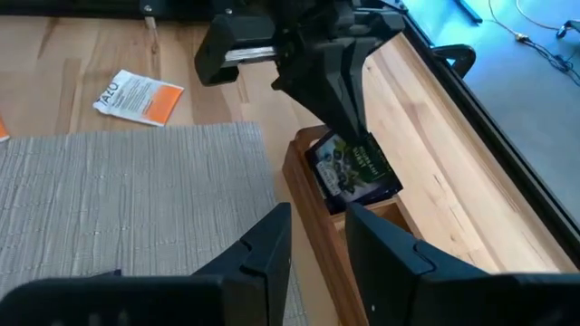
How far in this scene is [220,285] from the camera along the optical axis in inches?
1.34

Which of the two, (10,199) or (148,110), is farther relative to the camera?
(148,110)

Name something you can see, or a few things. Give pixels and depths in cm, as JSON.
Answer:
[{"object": "wooden box", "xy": [313, 204], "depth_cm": 25.1}, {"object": "black tea sachet", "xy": [355, 170], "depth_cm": 25.9}]

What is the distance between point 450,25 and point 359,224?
10.046 feet

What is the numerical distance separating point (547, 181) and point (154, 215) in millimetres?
2170

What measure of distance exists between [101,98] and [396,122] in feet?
1.166

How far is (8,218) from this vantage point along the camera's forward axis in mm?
235

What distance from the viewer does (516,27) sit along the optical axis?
2.726 meters

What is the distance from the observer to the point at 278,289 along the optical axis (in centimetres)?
7.4

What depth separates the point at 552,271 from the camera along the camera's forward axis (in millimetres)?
312

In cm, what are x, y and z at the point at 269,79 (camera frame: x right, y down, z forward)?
(-3.5, -11.3, 39.1)

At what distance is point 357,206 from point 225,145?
0.788ft

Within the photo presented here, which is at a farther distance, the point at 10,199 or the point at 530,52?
the point at 530,52

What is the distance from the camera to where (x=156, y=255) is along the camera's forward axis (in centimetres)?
24.2

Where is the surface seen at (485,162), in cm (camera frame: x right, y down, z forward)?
(24.9, -0.2, 38.5)

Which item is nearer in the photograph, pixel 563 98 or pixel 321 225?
pixel 321 225

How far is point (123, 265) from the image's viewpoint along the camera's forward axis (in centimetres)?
23.3

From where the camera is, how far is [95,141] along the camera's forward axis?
28.9cm
